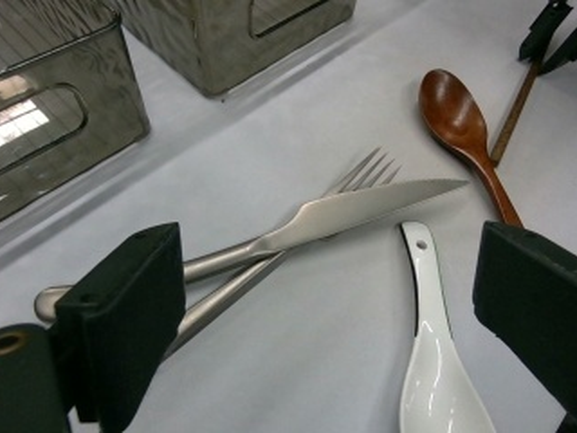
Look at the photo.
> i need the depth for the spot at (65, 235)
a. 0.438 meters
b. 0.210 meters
b. 0.210 meters
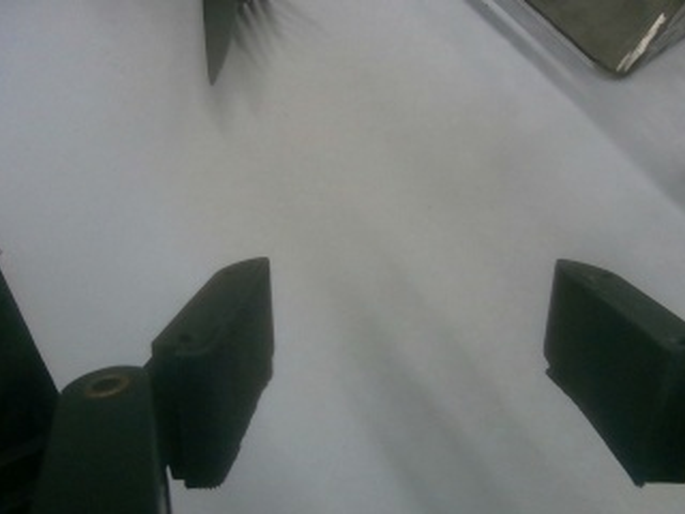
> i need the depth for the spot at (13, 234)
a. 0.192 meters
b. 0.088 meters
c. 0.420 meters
a. 0.192 meters
